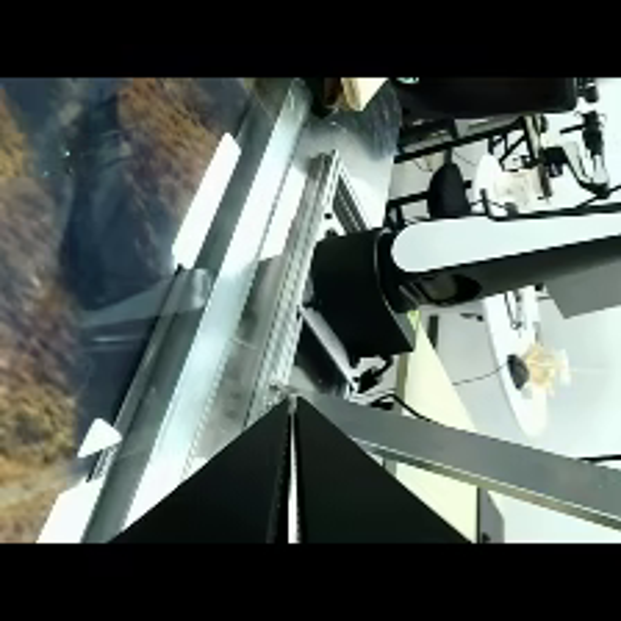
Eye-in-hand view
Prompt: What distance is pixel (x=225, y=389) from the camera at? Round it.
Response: 55 centimeters

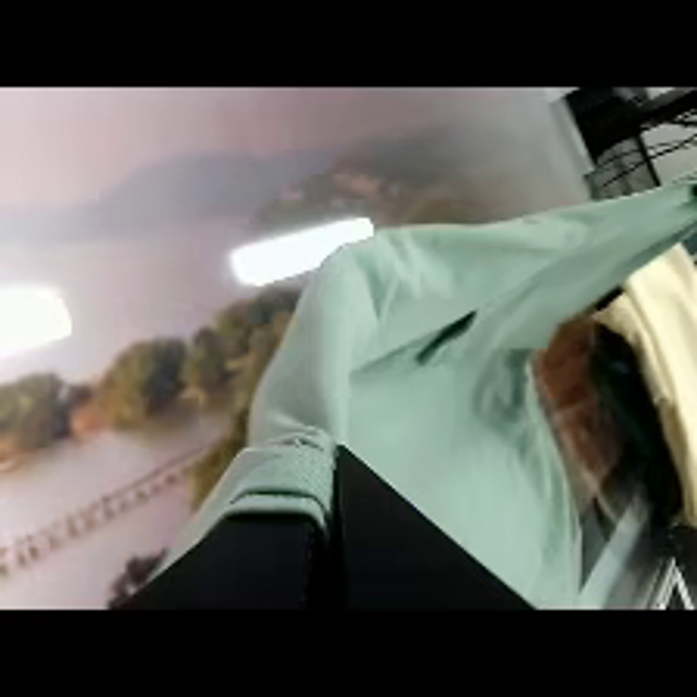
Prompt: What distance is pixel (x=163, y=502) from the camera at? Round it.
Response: 40 centimeters

